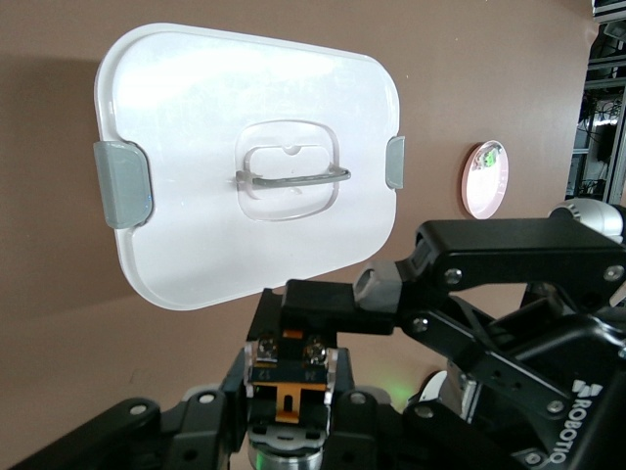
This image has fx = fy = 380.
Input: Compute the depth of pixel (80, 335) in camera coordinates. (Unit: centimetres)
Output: 42.6cm or so.
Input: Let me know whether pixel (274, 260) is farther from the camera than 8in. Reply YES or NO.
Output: YES
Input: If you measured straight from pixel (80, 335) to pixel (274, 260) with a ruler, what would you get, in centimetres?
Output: About 24.3cm apart.
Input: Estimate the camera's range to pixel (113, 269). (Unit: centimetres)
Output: About 43.4cm.
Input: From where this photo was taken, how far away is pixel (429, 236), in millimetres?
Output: The depth is 145mm.
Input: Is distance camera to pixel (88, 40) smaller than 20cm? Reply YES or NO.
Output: NO
